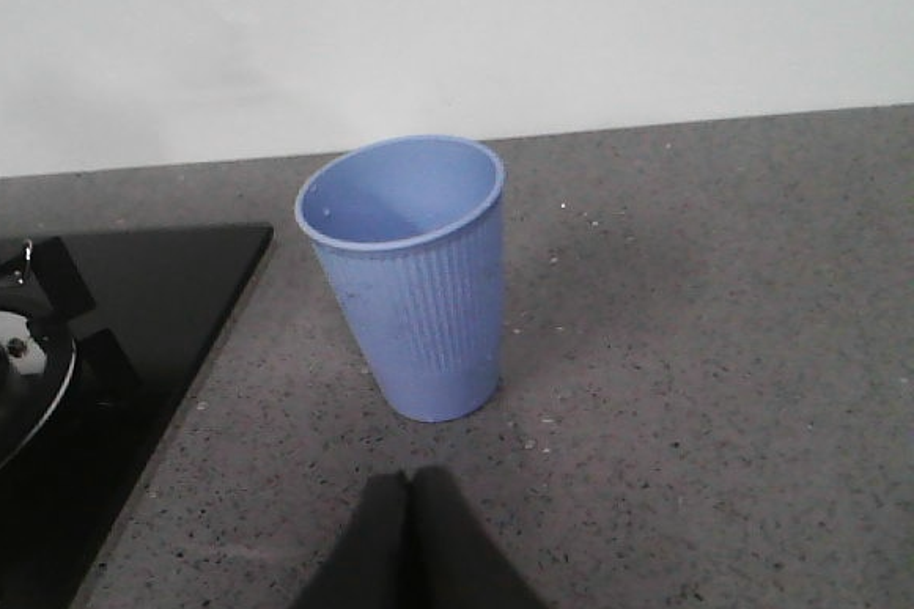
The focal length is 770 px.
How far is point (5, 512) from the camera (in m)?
0.342
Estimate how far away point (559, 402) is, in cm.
34.0
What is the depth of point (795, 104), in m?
0.494
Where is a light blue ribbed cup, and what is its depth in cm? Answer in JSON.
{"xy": [401, 216], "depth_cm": 34.2}
